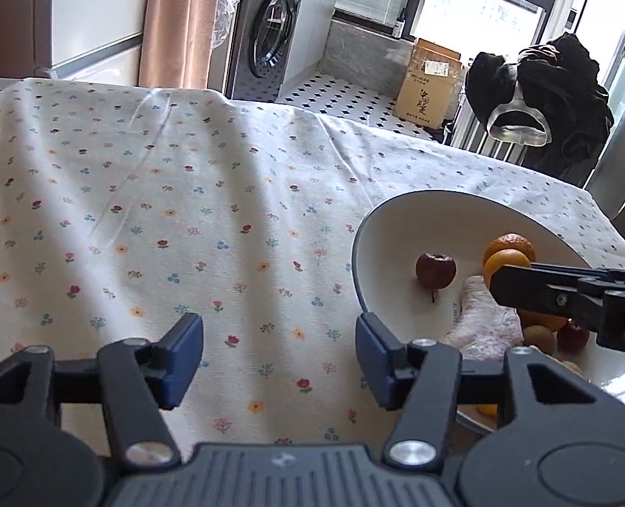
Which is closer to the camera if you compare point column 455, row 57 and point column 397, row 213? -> point column 397, row 213
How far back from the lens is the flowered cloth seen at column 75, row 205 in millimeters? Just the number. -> 266
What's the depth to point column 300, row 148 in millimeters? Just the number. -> 403
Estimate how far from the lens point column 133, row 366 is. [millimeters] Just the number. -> 88
